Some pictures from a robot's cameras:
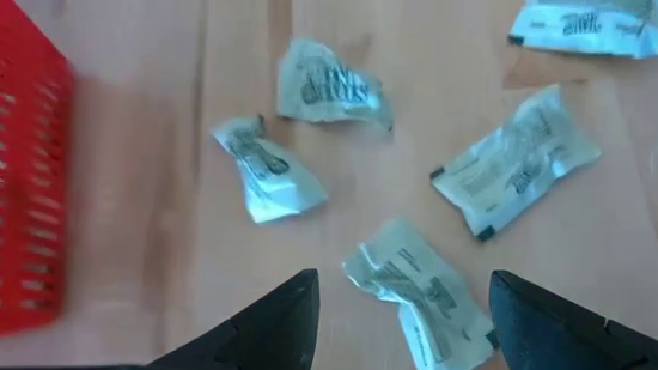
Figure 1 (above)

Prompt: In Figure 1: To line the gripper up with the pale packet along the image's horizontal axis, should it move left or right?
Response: Right

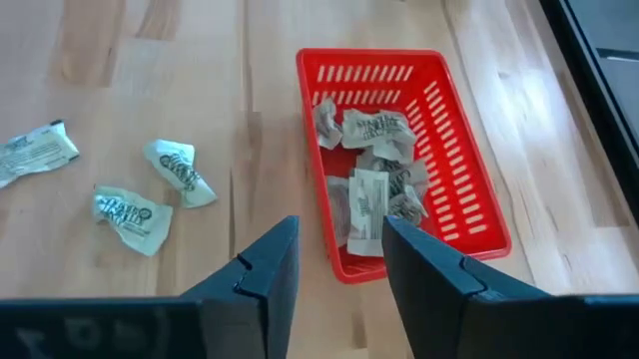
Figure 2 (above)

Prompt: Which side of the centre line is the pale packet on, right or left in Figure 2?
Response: Left

